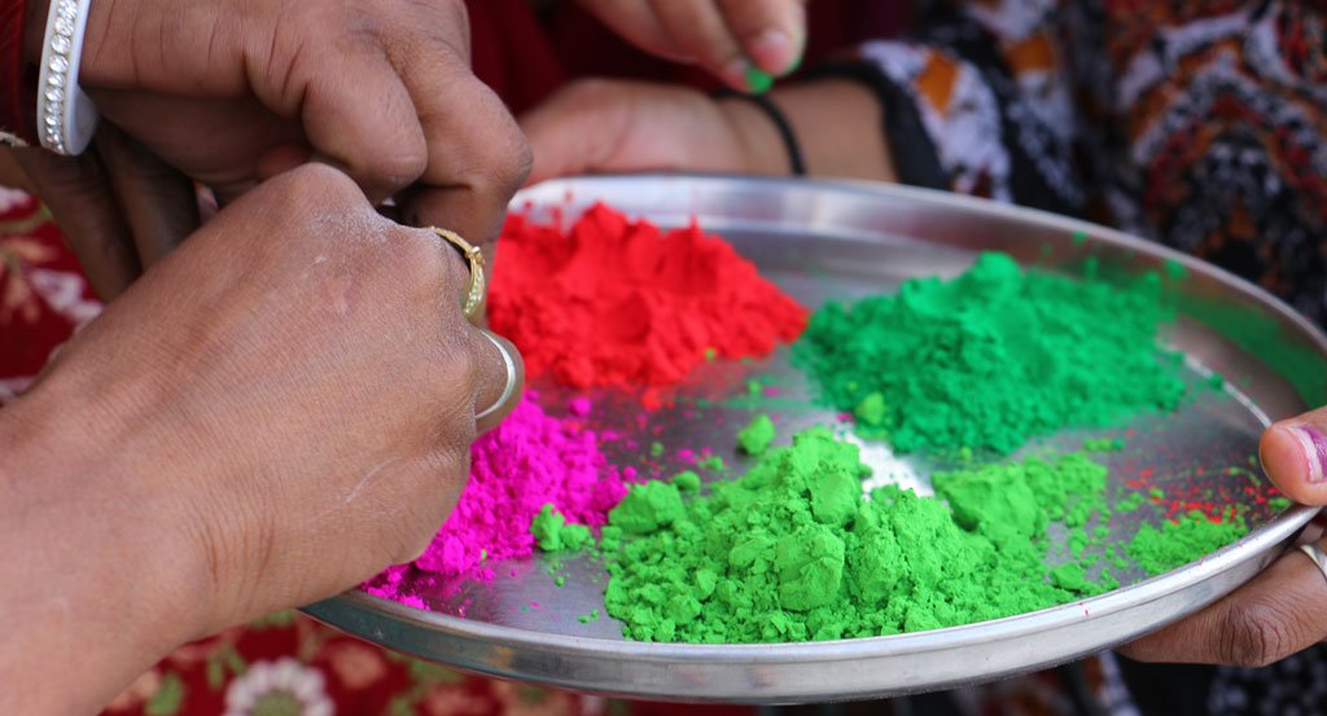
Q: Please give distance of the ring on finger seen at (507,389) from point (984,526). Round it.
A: 12 cm
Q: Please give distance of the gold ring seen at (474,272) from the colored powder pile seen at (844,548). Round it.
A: 11 cm
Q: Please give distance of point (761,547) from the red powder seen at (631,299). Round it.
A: 13 cm
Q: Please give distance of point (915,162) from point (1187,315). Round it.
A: 14 cm
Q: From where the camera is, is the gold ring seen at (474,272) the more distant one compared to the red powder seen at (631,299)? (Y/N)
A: N
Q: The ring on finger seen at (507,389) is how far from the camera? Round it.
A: 40 cm
